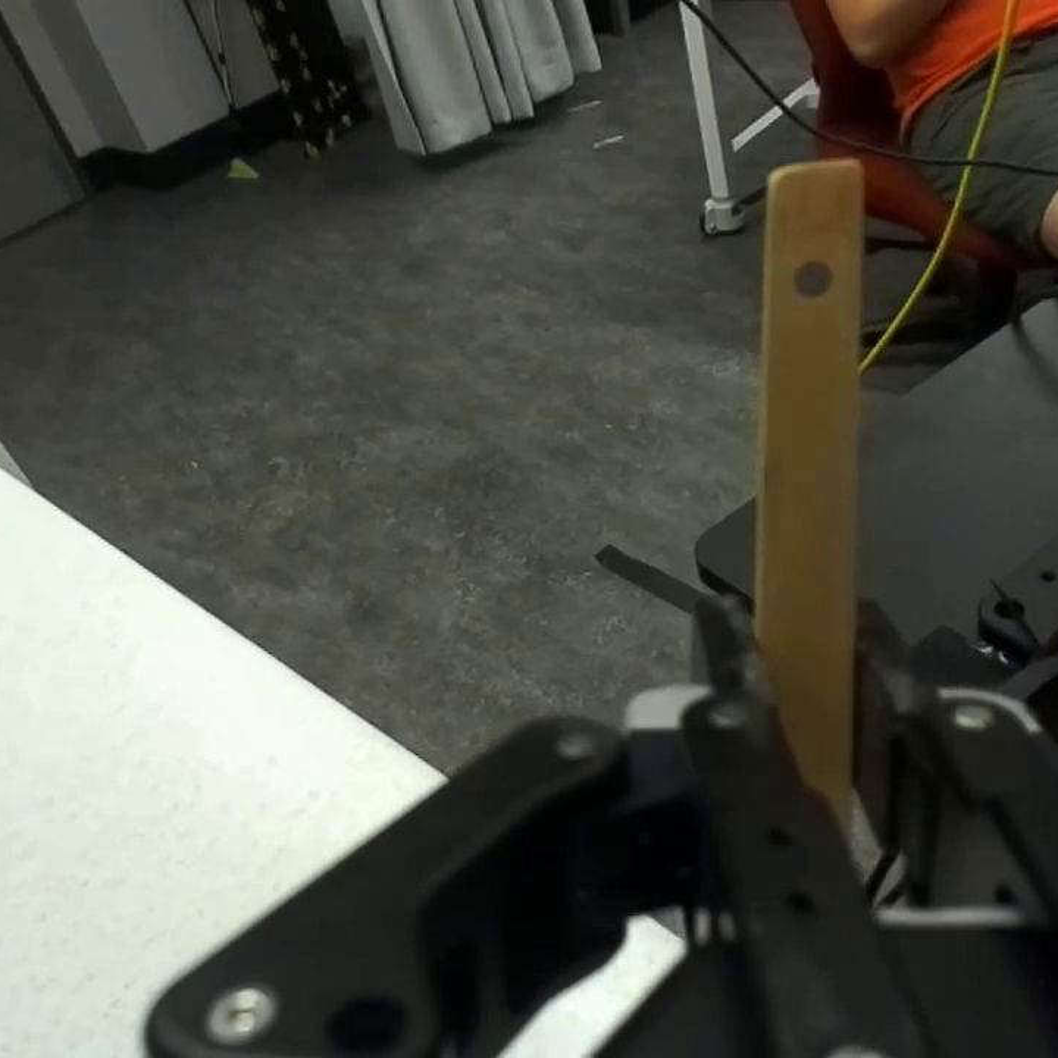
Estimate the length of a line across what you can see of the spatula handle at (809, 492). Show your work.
Physical span: about 1.3 cm
Edge pixels: (757, 491), (857, 493)
Span in the image = sqrt((857 - 757)^2 + (493 - 491)^2) = 100 px
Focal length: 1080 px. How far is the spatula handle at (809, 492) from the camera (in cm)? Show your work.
Depth = focal length * physical span / span in the image = 1080 * 1.3 / 100 = 14.0 cm
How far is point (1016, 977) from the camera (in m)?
0.089
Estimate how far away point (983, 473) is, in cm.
53.7
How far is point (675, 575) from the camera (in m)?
1.864
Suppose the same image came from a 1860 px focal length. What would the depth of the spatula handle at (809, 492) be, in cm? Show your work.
Depth = focal length * physical span / span in the image = 1860 * 1.3 / 100 = 24.2 cm
